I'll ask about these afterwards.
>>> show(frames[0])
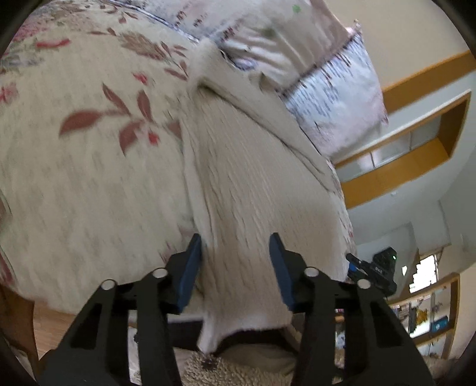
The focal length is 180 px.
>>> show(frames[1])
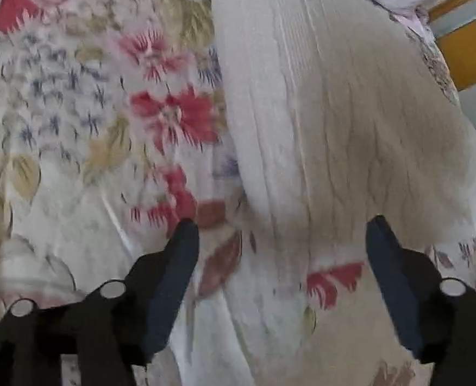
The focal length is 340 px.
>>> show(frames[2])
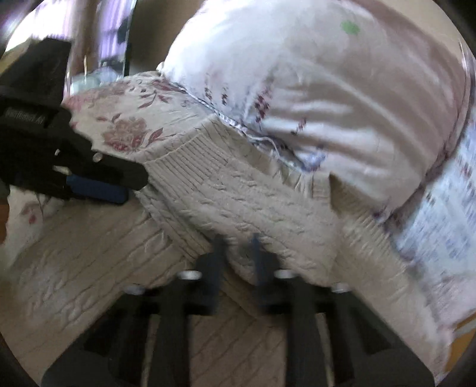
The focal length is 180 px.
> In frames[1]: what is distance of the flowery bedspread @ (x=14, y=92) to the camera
Estimated at 0.102 meters.
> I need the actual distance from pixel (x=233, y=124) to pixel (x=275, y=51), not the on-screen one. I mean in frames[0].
Just about 0.267 meters.
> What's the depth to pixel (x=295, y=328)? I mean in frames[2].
That's 0.046 meters.
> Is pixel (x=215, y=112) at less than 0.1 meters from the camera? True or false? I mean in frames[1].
false
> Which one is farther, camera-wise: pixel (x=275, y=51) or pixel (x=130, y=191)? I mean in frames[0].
That would be pixel (x=275, y=51).
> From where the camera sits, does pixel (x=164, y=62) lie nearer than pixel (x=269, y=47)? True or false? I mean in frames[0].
true
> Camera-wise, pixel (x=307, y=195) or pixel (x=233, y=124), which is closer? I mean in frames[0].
Pixel (x=233, y=124).
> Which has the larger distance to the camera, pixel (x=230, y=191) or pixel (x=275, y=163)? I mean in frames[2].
Pixel (x=275, y=163) is deeper.
